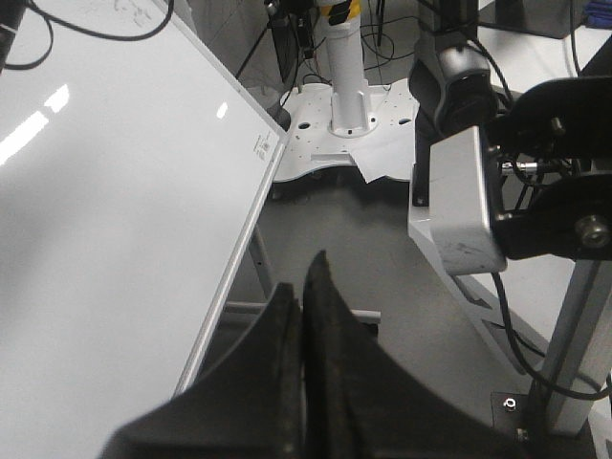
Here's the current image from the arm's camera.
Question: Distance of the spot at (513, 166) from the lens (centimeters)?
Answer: Approximately 49.2 cm

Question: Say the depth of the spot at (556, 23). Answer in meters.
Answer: Approximately 1.002 m

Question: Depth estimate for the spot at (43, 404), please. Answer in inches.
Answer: Approximately 16.1 in

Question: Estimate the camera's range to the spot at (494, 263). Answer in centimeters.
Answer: Approximately 20.1 cm

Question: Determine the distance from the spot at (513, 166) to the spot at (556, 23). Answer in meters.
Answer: Approximately 0.693 m

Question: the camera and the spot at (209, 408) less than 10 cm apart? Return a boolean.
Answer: True

